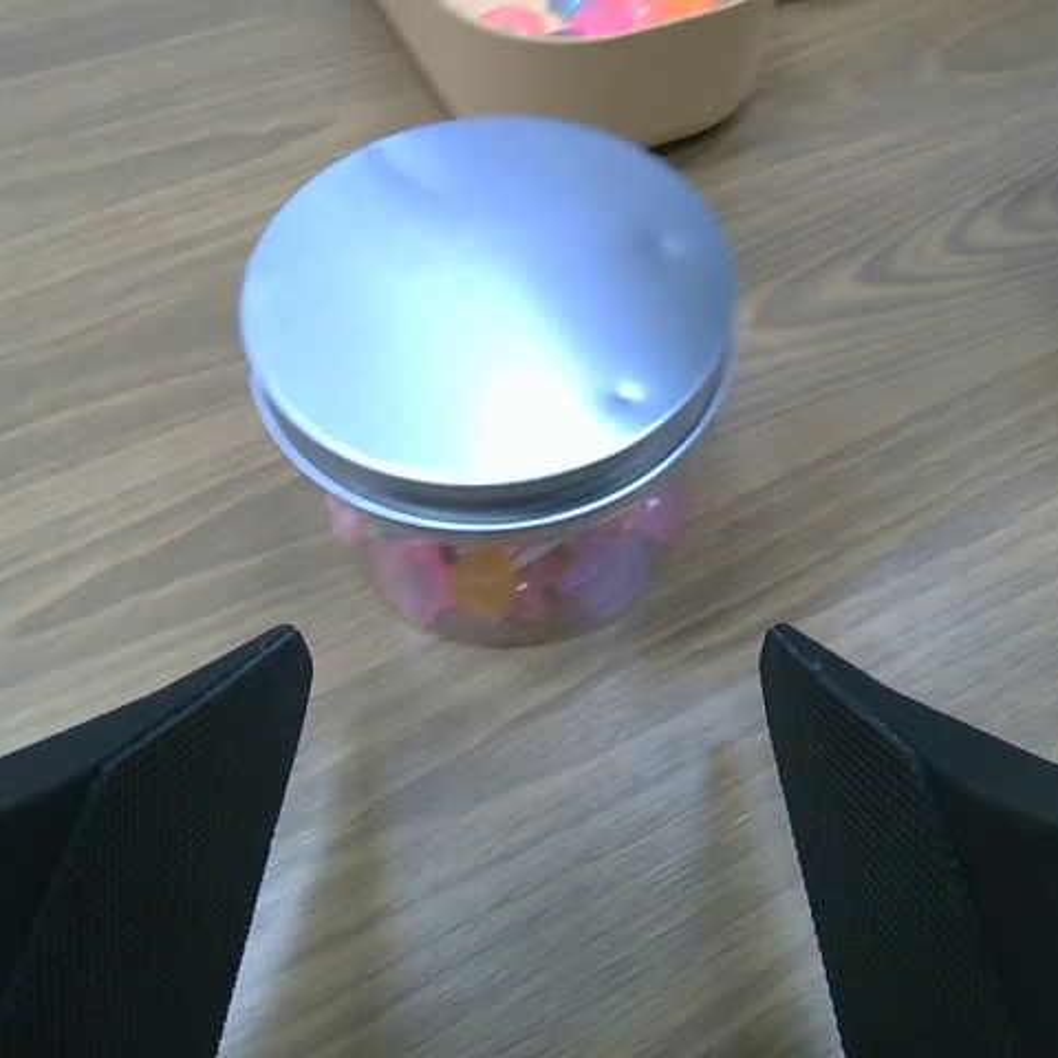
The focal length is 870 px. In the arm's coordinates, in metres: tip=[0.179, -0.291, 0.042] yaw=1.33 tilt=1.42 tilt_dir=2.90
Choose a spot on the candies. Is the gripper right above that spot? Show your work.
Candies: pixel (497, 578)
Going straight down, the gripper lands at: (534, 712)
Error right in the picture ≈ -0.006 m
Error up in the picture ≈ 0.017 m
Picture right, in the arm's axes = (cos(yaw), sin(yaw)) = (cos(1.33), sin(1.33)) = (0.238, 0.971)
Picture up, in the arm's axes = (-sin(yaw), cos(yaw)) = (-0.971, 0.238)
Move = error right × picture right + error up × picture up = -0.006 × (0.238, 0.971) + 0.017 × (-0.971, 0.238) = (-0.018, -0.002) m
Goal = tip + move = (0.179, -0.291) + (-0.018, -0.002) = (0.161, -0.293) m
Length of the move = √((-0.018)² + (-0.002)²) = 0.018 m
Lined up (within 0.02 m)? 0.018 < 0.02, so yes
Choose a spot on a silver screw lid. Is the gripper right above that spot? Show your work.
Silver screw lid: pixel (492, 298)
Going straight down, the gripper lands at: (534, 712)
Error right in the picture ≈ -0.006 m
Error up in the picture ≈ 0.045 m
Picture right, in the arm's axes = (cos(yaw), sin(yaw)) = (cos(1.33), sin(1.33)) = (0.238, 0.971)
Picture up, in the arm's axes = (-sin(yaw), cos(yaw)) = (-0.971, 0.238)
Move = error right × picture right + error up × picture up = -0.006 × (0.238, 0.971) + 0.045 × (-0.971, 0.238) = (-0.045, 0.005) m
Goal = tip + move = (0.179, -0.291) + (-0.045, 0.005) = (0.134, -0.286) m
Length of the move = √((-0.045)² + 0.005²) = 0.045 m
Lined up (within 0.02 m)? 0.045 ≥ 0.02, so no
